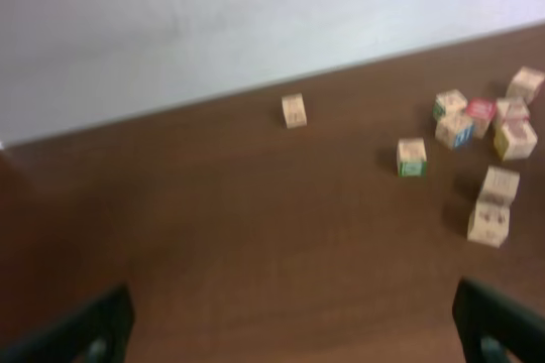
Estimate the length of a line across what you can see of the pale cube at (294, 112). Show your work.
Physical span: about 4.9 cm
Edges: (291, 95), (297, 126)
Apparent span = sqrt((297 - 291)^2 + (126 - 95)^2) = 32 px
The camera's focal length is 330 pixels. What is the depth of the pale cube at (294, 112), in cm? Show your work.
Depth = focal length * physical span / apparent span = 330 * 4.9 / 32 = 50.5 cm
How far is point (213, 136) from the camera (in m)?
0.519
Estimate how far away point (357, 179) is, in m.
0.417
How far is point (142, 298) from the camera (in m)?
0.374
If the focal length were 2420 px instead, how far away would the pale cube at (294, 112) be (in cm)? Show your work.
Depth = focal length * physical span / apparent span = 2420 * 4.9 / 32 = 370.6 cm
